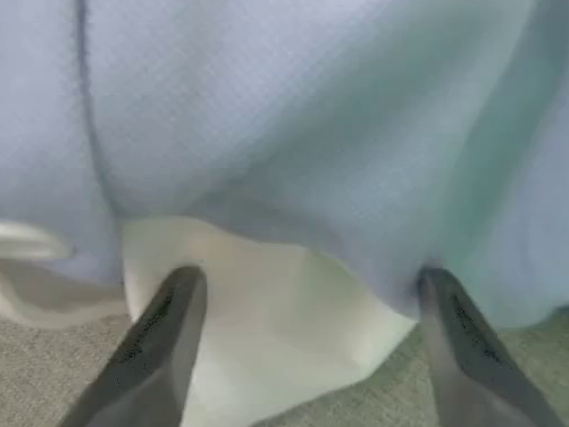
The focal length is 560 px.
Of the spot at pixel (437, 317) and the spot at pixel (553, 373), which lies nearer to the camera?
the spot at pixel (437, 317)
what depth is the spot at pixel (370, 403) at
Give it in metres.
around 0.129 m
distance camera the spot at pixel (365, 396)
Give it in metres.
around 0.130 m
